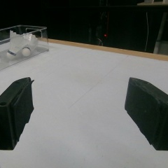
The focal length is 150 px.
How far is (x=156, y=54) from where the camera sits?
48.7 centimetres

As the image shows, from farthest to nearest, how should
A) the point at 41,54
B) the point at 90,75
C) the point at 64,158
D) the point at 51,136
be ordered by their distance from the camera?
the point at 41,54 > the point at 90,75 > the point at 51,136 > the point at 64,158

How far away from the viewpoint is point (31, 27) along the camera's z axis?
51.8 cm

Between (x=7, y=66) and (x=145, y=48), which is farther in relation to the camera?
(x=145, y=48)

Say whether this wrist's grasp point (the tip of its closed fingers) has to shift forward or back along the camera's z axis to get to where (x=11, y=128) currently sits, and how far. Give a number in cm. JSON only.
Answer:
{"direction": "back", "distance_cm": 4.5}

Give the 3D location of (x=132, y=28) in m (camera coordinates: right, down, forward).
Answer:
(0.505, -0.578, 1.662)

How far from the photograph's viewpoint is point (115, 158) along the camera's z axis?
0.18 meters

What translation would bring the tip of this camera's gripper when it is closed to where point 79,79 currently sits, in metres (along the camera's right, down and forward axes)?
(-0.007, -0.017, 0.225)

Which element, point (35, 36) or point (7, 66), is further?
point (35, 36)

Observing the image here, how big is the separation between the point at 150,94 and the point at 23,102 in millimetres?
67

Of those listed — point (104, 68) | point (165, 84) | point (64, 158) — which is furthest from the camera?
point (104, 68)

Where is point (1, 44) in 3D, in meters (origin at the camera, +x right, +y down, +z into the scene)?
(-0.208, -0.100, 0.361)

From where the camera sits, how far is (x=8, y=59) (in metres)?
0.40

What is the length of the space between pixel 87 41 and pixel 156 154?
5.667 ft

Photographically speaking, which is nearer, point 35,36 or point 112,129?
point 112,129

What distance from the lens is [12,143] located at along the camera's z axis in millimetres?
69

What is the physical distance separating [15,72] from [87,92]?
205 mm

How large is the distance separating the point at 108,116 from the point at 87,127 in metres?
0.04

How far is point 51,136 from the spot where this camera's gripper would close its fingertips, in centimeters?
11.8

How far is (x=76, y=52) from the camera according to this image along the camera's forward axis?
48.8cm

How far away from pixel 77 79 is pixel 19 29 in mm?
359

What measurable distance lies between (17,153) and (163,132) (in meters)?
0.17

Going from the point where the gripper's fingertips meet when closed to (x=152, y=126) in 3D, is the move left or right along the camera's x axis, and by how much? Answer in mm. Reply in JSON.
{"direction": "right", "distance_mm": 38}

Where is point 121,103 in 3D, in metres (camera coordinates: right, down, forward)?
(0.062, 0.032, 0.263)

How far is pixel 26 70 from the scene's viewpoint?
38.4cm

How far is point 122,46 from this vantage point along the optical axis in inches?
71.77

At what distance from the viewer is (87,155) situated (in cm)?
18.0
